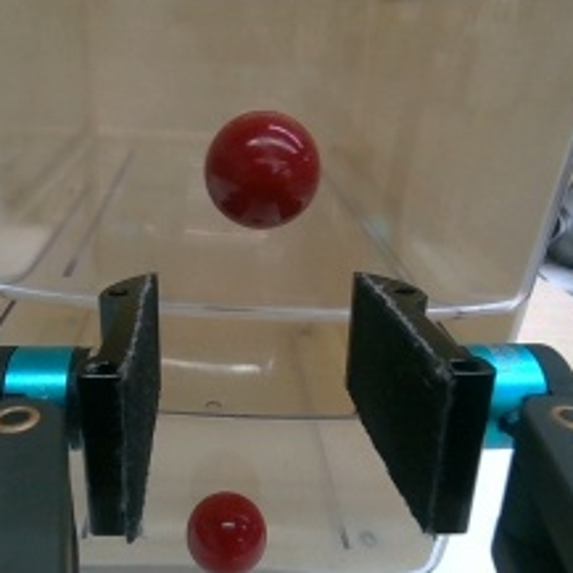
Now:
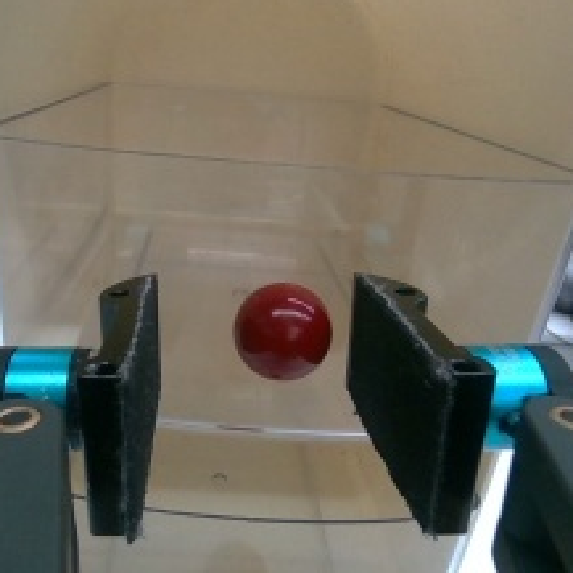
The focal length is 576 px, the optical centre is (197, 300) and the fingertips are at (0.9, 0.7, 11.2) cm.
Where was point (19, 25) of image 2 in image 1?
out of view
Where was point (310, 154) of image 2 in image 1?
[303, 60]
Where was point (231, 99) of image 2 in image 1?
[218, 3]
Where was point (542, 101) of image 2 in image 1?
out of view
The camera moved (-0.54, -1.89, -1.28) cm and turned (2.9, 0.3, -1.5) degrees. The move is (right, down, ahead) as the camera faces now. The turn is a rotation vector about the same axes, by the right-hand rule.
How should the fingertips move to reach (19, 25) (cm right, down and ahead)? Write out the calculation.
In image 1: out of view, so can't triangulate
Depth: about 13.6 cm
Right of the camera = (x - centre x) * depth / focal length = (19 - 197) * 13.6 / 576 = -4.2 cm
Down from the camera = (y - centre y) * depth / focal length = (25 - 300) * 13.6 / 576 = -6.5 cm
Offset = (right, down, depth) - fingertips = (-4.2, -6.5, 13.6) - (0.9, 0.7, 11.2) = (-5.1, -7.2, 2.4) cm
If I closed now, would that point be between the fingertips? no
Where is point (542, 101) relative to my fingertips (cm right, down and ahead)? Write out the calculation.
In image 1: out of view, so can't triangulate
Depth: about 12.7 cm
Right of the camera = (x - centre x) * depth / focal length = (542 - 197) * 12.7 / 576 = 7.6 cm
Down from the camera = (y - centre y) * depth / focal length = (101 - 300) * 12.7 / 576 = -4.4 cm
Offset = (right, down, depth) - fingertips = (7.6, -4.4, 12.7) - (0.9, 0.7, 11.2) = (6.7, -5.1, 1.5) cm
If I closed now, would that point be between the fingertips? no
